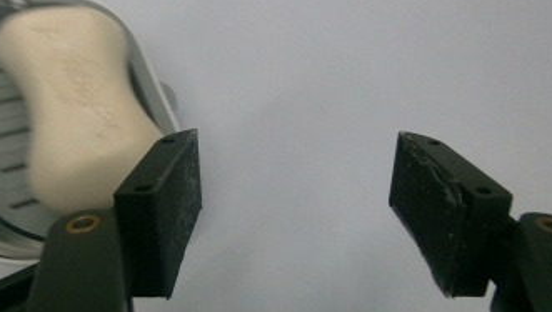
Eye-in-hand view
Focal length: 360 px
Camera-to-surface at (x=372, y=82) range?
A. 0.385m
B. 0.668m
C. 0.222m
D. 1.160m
C
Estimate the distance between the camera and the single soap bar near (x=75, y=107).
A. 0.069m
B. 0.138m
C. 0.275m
B
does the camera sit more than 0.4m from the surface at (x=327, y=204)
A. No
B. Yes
A
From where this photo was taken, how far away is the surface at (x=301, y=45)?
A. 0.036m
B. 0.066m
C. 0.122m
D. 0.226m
D
